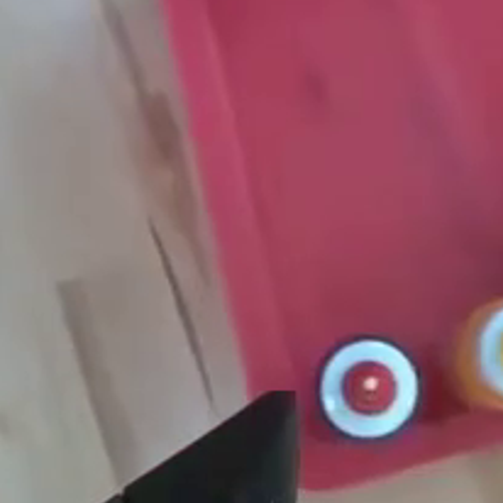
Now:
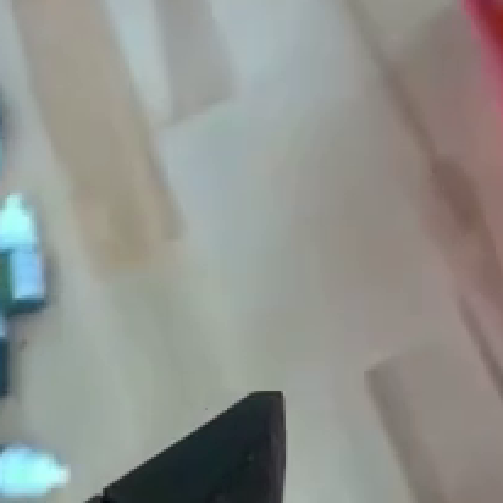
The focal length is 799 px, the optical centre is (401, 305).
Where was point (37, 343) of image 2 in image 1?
out of view
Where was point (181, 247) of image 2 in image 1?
out of view
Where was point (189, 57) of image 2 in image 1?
out of view
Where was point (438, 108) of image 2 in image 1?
[151, 47]
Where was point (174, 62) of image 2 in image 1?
out of view
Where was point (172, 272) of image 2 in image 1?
out of view
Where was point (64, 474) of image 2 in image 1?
out of view
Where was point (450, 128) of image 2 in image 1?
[160, 67]
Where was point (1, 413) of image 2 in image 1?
out of view
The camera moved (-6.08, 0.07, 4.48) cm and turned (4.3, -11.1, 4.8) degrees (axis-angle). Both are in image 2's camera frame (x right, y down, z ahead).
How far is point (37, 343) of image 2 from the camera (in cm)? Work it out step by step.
Same point in image 1: out of view, so can't triangulate
Estimated depth: about 32.0 cm
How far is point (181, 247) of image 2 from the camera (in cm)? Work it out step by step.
Same point in image 1: out of view, so can't triangulate
Estimated depth: about 31.9 cm
